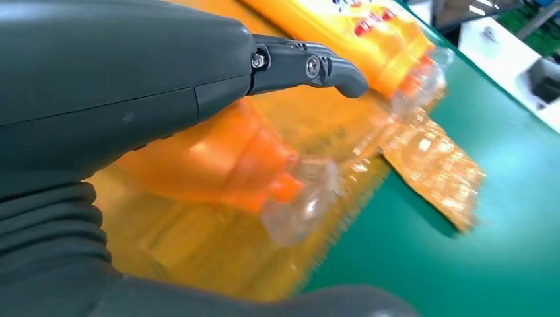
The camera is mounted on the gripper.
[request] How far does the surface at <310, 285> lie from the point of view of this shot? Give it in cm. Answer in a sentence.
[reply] In camera coordinates, the surface at <310, 285> has a depth of 16.6 centimetres.
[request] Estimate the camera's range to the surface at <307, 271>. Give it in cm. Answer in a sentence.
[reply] Measured from the camera, the surface at <307, 271> is 17.1 centimetres away.
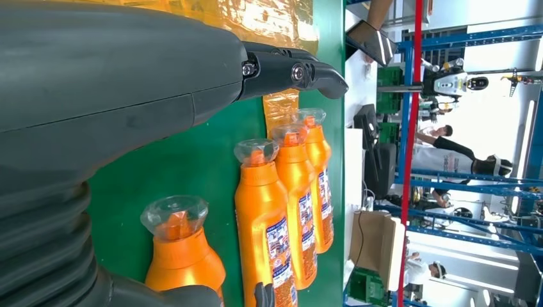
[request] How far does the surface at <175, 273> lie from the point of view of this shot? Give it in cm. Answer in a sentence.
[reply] In camera coordinates, the surface at <175, 273> has a depth of 25.2 centimetres.
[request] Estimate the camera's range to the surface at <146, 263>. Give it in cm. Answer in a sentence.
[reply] Measured from the camera, the surface at <146, 263> is 27.0 centimetres away.
